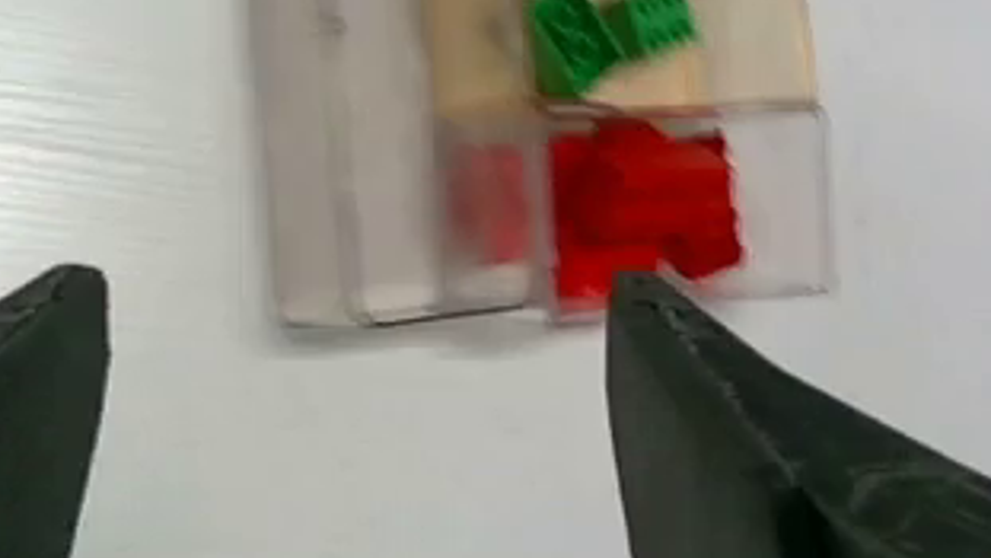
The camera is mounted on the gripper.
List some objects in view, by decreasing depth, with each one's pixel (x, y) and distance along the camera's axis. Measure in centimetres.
1. red object: [626, 196], 49.5 cm
2. red object: [489, 205], 47.4 cm

